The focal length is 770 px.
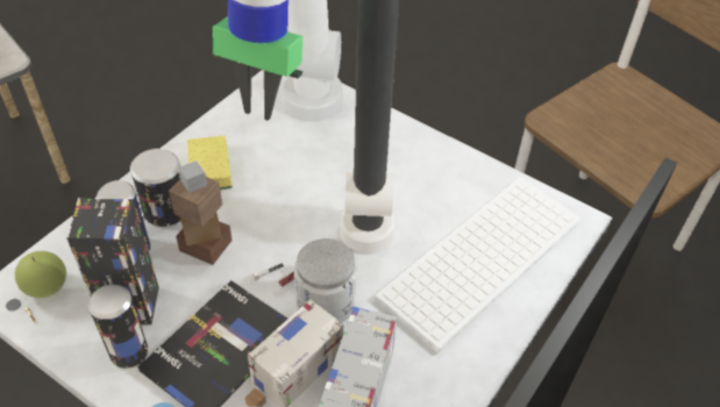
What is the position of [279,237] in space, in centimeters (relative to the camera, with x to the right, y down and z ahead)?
(-12.9, 5.5, 124.6)

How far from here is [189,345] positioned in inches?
43.33

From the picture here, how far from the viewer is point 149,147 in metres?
2.58

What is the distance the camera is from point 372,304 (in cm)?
116.6

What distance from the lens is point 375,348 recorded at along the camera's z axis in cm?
100.8

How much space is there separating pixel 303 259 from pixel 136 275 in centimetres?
22.3

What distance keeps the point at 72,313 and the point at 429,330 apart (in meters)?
0.52

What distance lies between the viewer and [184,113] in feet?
8.82

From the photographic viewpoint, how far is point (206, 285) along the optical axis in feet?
3.88

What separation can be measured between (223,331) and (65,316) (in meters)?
0.23

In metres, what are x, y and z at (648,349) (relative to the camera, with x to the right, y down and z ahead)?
(0.796, 0.403, 2.110)

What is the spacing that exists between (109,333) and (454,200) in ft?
1.95

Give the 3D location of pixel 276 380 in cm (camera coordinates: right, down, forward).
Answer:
(-10.8, 22.9, 100.1)

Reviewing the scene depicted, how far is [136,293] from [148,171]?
20.6 centimetres

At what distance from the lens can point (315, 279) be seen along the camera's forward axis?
41.78 inches

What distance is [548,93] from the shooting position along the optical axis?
2815 millimetres

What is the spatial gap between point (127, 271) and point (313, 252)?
25.0 cm

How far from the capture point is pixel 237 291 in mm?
1164
